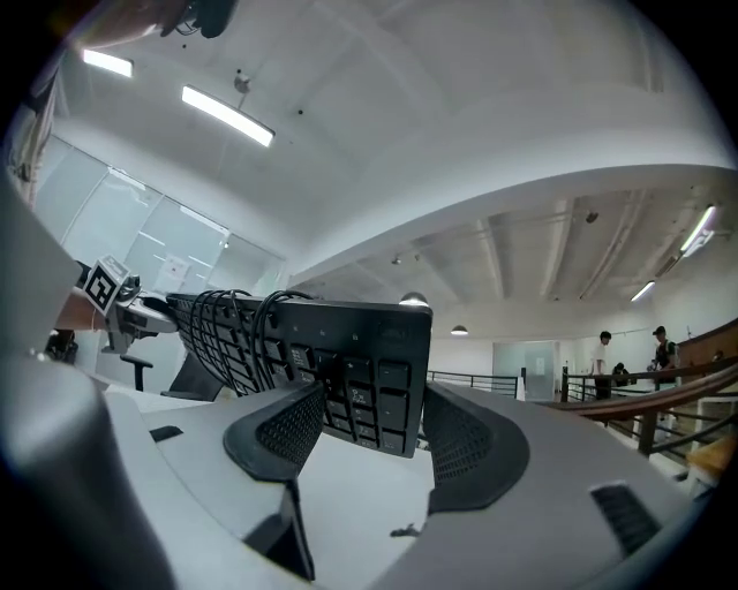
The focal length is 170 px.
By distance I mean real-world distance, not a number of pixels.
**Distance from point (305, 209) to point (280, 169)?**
0.76 m.

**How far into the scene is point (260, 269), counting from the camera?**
2.24 m.

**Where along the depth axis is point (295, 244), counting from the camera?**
2.55 m.

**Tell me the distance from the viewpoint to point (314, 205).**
2.65 m.

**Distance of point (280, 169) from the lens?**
2.19 m.

